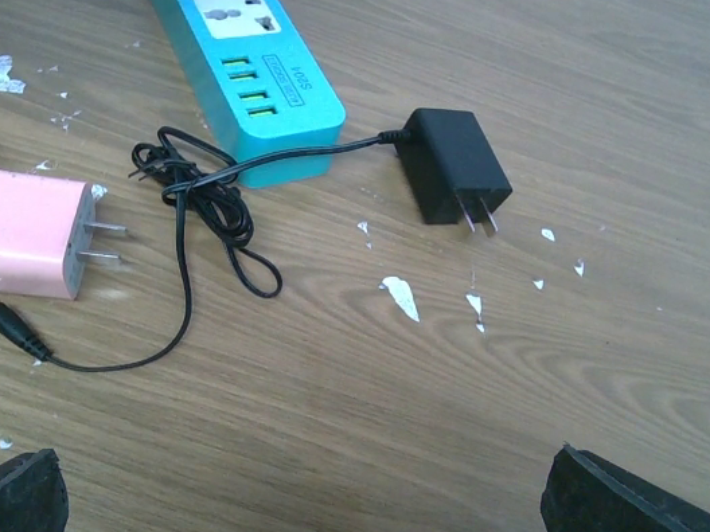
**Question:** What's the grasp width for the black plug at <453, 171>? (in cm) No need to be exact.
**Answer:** 4 centimeters.

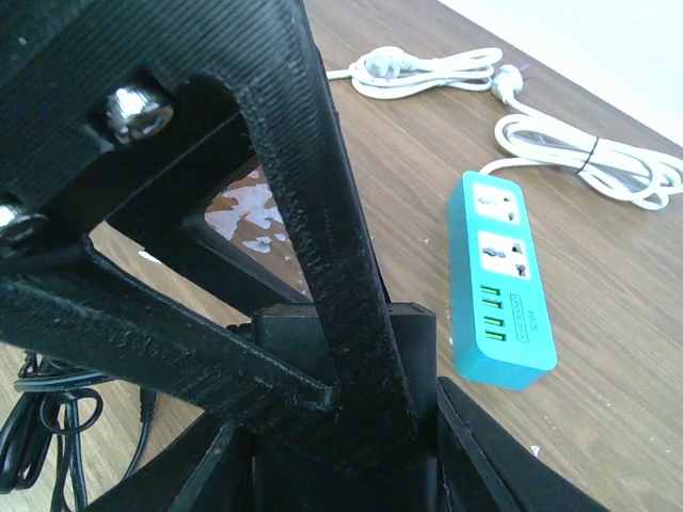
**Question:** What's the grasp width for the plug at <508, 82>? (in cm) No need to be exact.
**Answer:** 4 centimeters.

